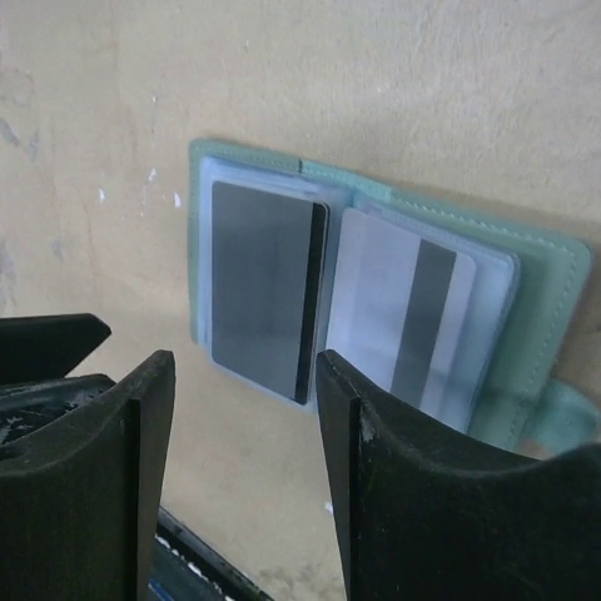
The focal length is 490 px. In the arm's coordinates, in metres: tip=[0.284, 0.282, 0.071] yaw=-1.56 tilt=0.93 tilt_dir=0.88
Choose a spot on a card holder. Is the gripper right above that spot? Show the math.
Card holder: at (556, 262)
Where the gripper would land: (334, 320)
Offset right in the picture ≈ 0.064 m
Offset up in the picture ≈ 0.031 m
Picture right, in the arm's axes = (cos(yaw), sin(yaw)) = (cos(-1.56), sin(-1.56)) = (0.011, -1.000)
Picture up, in the arm's axes = (-sin(yaw), cos(yaw)) = (1.000, 0.011)
Move = offset right × picture right + offset up × picture up = 0.064 × (0.011, -1.000) + 0.031 × (1.000, 0.011) = (0.032, -0.064) m
Goal = tip + move = (0.284, 0.282) + (0.032, -0.064) = (0.316, 0.218) m
Length of the move = √(0.032² + (-0.064)²) = 0.072 m
Lined up (within 0.02 m)? 0.072 ≥ 0.02, so no
